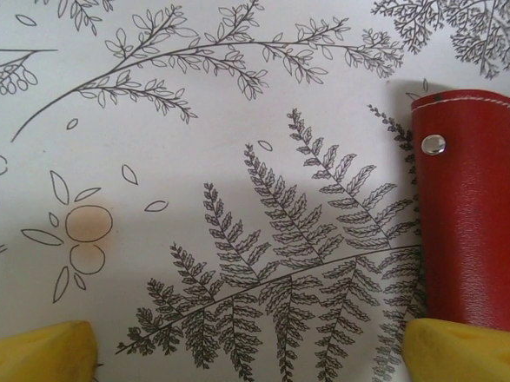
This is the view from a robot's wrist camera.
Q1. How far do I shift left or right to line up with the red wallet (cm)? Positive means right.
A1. 6.3

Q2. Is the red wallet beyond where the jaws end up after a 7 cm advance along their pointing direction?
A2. No.

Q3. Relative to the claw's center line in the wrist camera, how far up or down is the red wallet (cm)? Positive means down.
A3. -4.8

